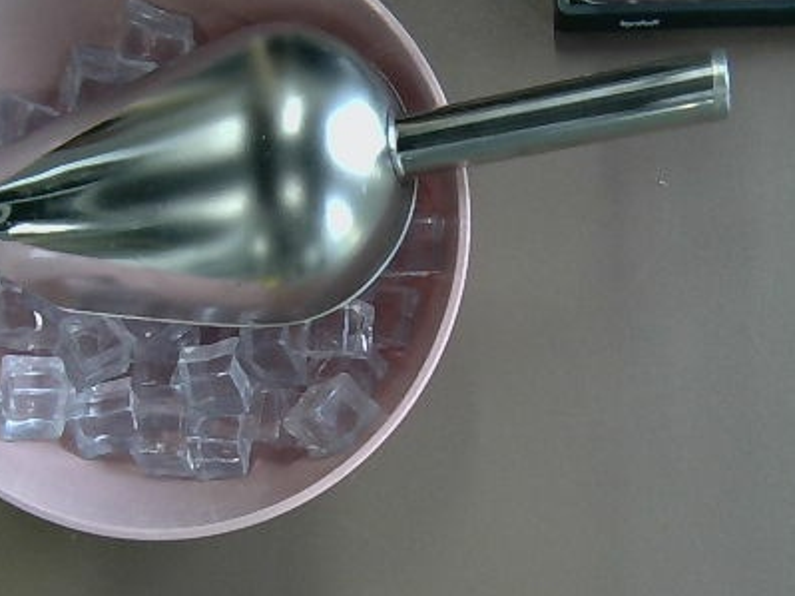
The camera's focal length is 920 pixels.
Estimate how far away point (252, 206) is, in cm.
27.9
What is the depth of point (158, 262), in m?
0.294
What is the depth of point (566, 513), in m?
0.383
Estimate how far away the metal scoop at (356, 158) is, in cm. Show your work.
Real size ≈ 7.1 cm
Edge pixels: (293, 29), (397, 242)
Apparent size = √((397 - 293)² + (242 - 29)²) = 237 px
Distance = focal length · real size / apparent size = 920 · 7.1 / 237 = 27.6 cm
